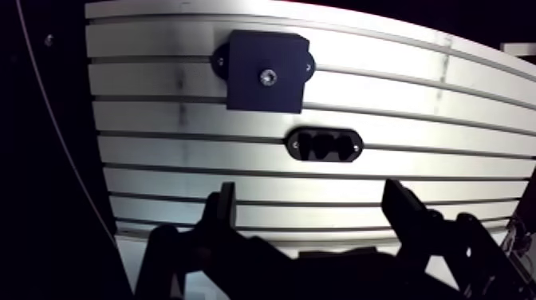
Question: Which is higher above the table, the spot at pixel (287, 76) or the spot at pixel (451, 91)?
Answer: The spot at pixel (287, 76).

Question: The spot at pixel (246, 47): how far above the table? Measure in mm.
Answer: ~71 mm.

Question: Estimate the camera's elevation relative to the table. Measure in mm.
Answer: ~354 mm.

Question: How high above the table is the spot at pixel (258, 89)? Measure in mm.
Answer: ~71 mm.

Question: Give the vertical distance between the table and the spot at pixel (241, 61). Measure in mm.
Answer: ~72 mm.

